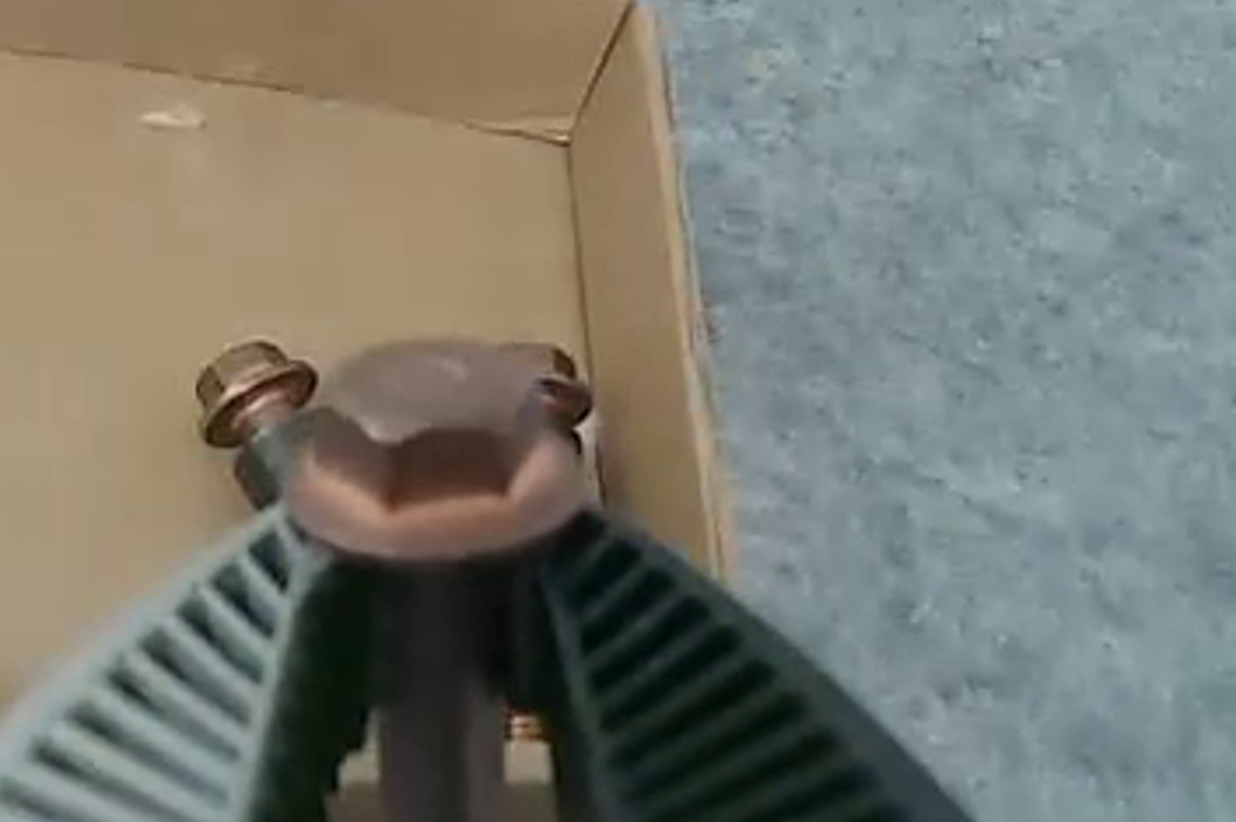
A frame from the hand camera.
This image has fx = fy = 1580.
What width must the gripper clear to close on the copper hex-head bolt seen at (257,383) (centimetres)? ~1.7 centimetres
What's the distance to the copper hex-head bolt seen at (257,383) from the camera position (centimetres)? ~25.1 centimetres
